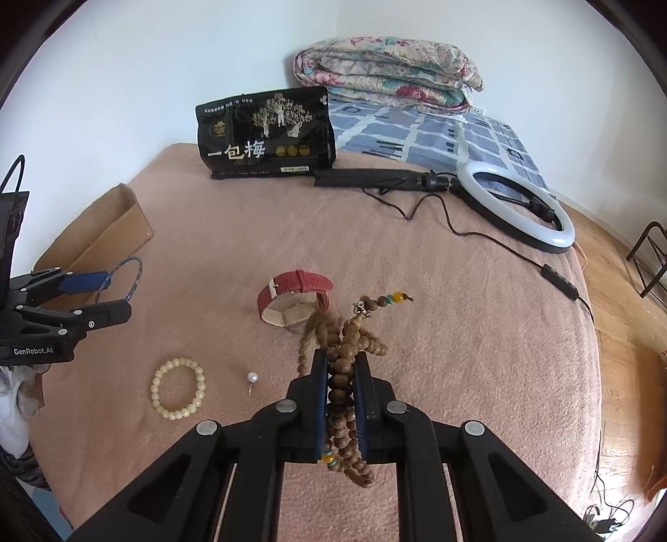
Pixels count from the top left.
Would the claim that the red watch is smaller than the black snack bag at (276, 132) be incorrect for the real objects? no
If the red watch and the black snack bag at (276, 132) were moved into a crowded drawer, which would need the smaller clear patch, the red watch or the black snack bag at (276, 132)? the red watch
